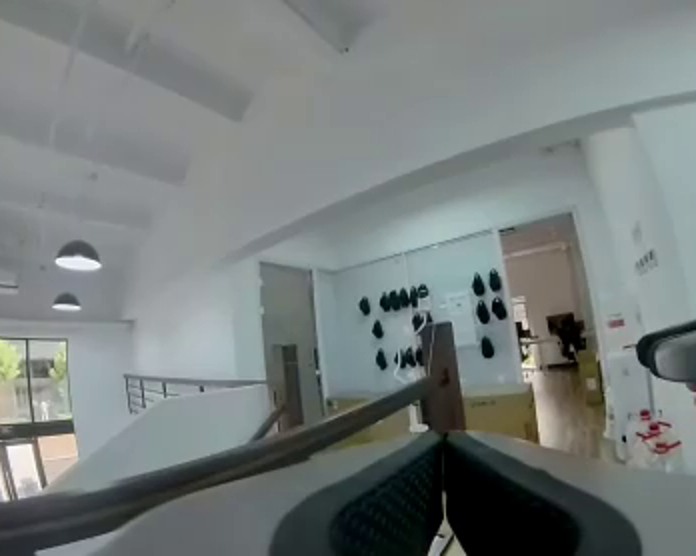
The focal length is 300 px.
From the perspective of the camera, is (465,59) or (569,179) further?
(569,179)

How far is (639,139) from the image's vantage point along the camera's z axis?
0.883 metres

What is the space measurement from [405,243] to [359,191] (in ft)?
6.709

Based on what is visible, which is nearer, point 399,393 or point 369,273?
point 399,393

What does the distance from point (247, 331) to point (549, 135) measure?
3.210 meters

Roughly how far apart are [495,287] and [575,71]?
232.7 centimetres

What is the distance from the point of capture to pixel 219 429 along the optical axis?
1964 millimetres

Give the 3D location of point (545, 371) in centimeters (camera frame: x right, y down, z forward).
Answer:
(380.5, 189.2, 493.7)

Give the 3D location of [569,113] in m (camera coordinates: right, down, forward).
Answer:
(0.984, -0.808, 1.060)

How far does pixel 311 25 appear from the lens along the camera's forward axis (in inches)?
74.08

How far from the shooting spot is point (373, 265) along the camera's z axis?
4089mm

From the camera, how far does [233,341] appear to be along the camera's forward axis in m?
3.142

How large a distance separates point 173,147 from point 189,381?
9.041 feet

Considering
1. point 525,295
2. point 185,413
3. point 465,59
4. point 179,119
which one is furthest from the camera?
point 525,295

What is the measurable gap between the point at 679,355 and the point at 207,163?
407.9cm

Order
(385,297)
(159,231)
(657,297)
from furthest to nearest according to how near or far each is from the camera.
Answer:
(159,231) → (385,297) → (657,297)

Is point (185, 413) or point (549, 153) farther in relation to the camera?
point (549, 153)

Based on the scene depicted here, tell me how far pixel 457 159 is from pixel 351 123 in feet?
2.841

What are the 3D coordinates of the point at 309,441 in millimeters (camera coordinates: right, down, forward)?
(-118, 423, 754)

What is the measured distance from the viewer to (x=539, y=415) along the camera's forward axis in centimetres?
286.2

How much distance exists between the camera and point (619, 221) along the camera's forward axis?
1643 millimetres

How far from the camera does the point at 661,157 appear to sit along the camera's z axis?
2.619 feet

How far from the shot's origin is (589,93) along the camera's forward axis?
3.259 feet
